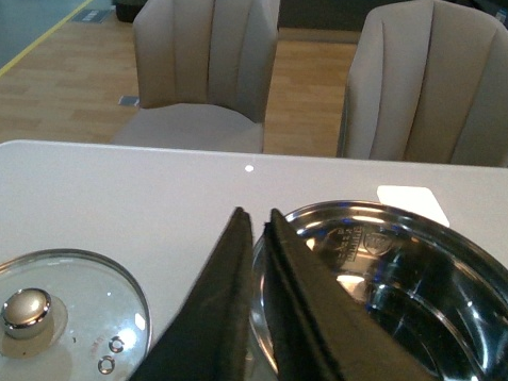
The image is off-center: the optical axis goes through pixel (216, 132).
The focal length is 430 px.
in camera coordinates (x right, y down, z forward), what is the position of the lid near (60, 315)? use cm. (-16.1, 18.8, 43.5)
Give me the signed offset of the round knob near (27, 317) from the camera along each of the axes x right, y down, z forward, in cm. (-17.9, 17.5, 39.9)
